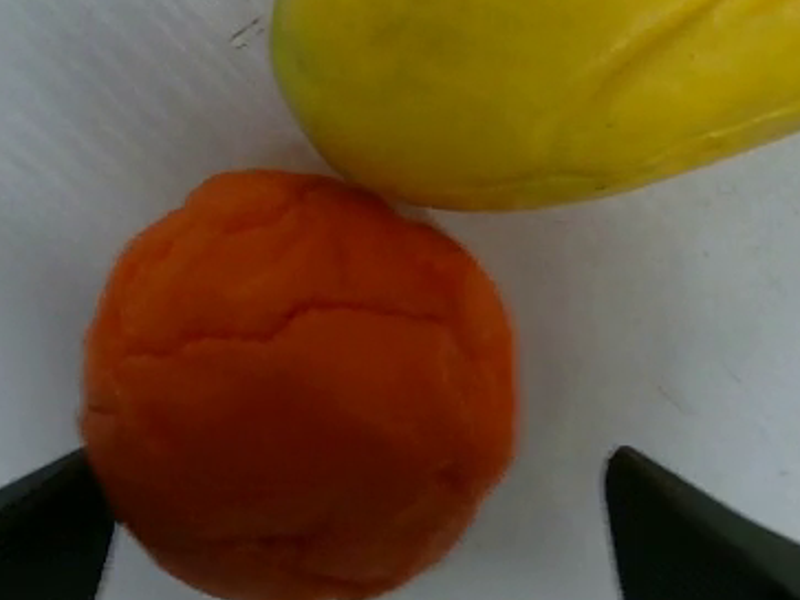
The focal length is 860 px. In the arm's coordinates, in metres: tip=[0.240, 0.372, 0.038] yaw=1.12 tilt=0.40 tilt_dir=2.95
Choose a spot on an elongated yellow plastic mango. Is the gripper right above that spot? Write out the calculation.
Elongated yellow plastic mango: at (585, 9)
Going straight down, the gripper lands at: (362, 459)
Offset right in the image ≈ 0.028 m
Offset up in the image ≈ 0.076 m
Image right, in the arm's axes = (cos(yaw), sin(yaw)) = (cos(1.12), sin(1.12)) = (0.436, 0.900)
Image up, in the arm's axes = (-sin(yaw), cos(yaw)) = (-0.900, 0.436)
Move = offset right × image right + offset up × image up = 0.028 × (0.436, 0.900) + 0.076 × (-0.900, 0.436) = (-0.056, 0.058) m
New position = tip + move = (0.240, 0.372) + (-0.056, 0.058) = (0.184, 0.430) m
Distance to move = √((-0.056)² + 0.058²) = 0.081 m
Lined up (within 0.02 m)? 0.081 ≥ 0.02, so no
